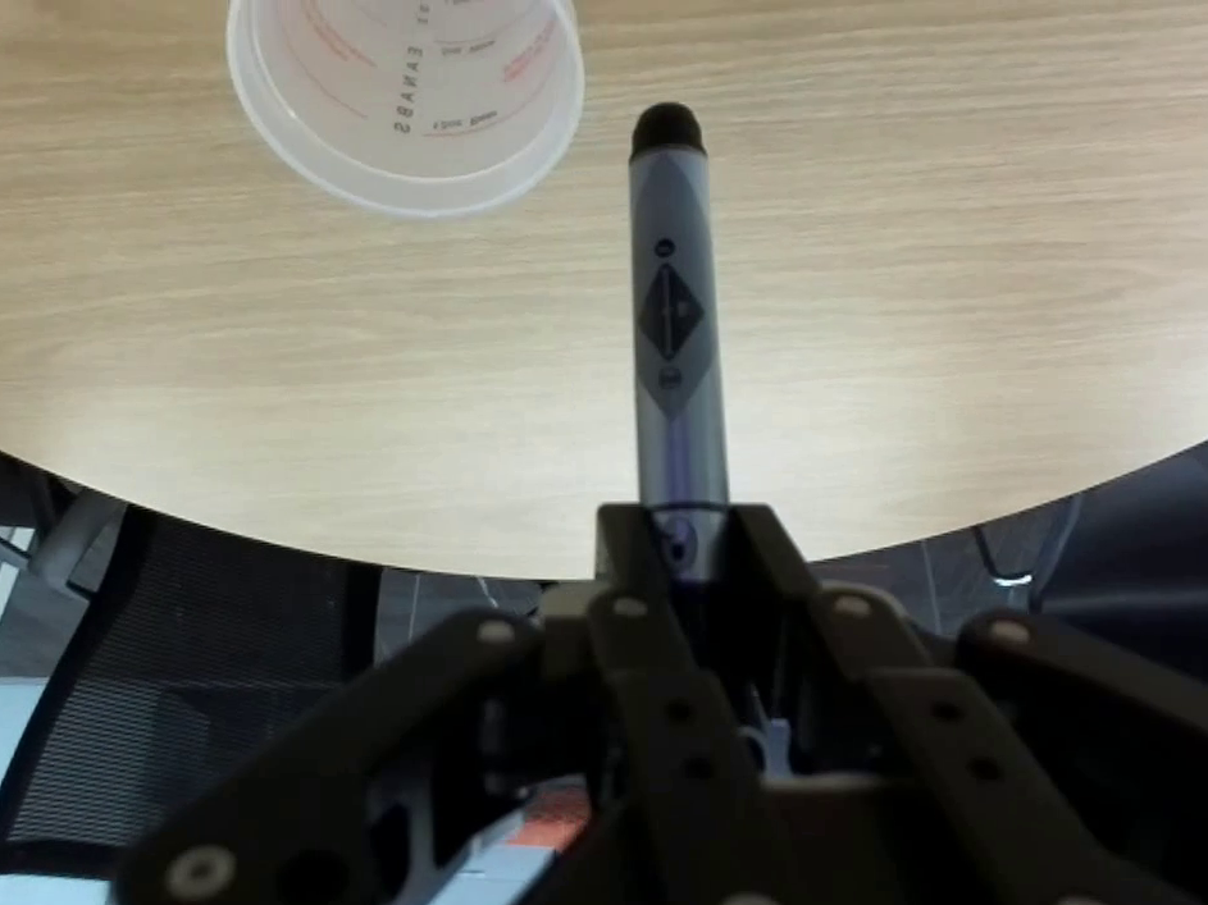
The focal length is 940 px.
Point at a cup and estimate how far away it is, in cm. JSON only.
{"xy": [428, 181], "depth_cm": 28.2}
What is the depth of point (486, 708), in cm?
11.3
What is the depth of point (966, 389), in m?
0.509
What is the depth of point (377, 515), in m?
0.671
